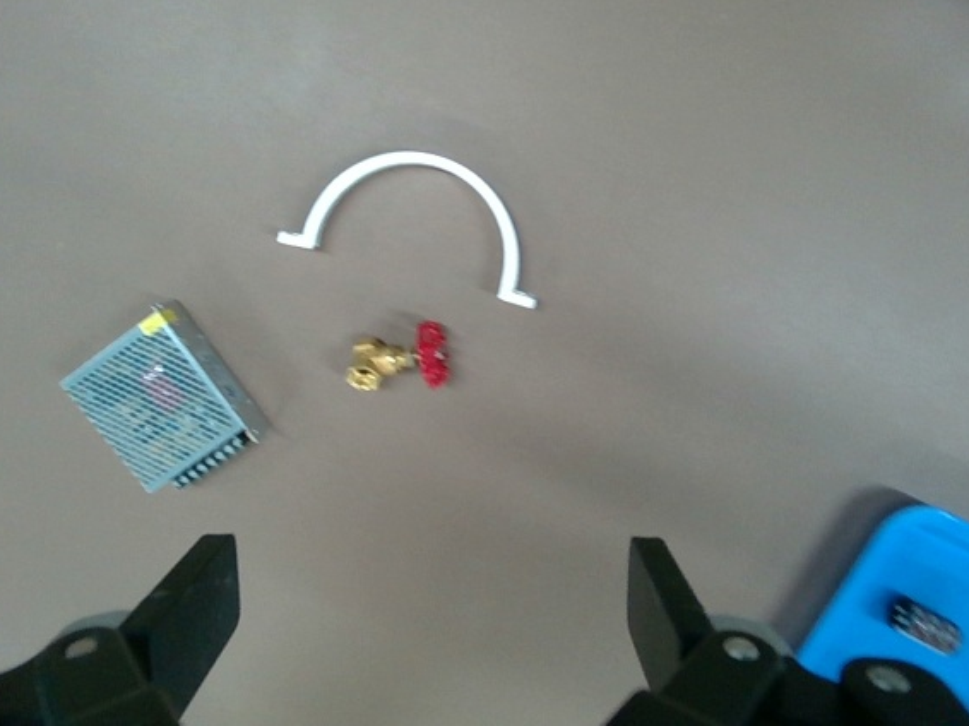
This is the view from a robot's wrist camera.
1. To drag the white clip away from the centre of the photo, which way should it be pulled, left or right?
Left.
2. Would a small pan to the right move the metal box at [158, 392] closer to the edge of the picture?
Yes.
